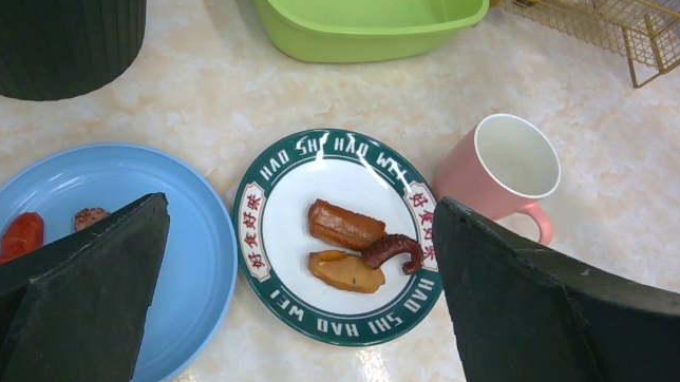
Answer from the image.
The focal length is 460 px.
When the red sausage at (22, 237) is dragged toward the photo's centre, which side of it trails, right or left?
left
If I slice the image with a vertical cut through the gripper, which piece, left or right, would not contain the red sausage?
right
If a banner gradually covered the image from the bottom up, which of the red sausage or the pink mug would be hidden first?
the red sausage
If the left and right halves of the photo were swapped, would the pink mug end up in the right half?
no
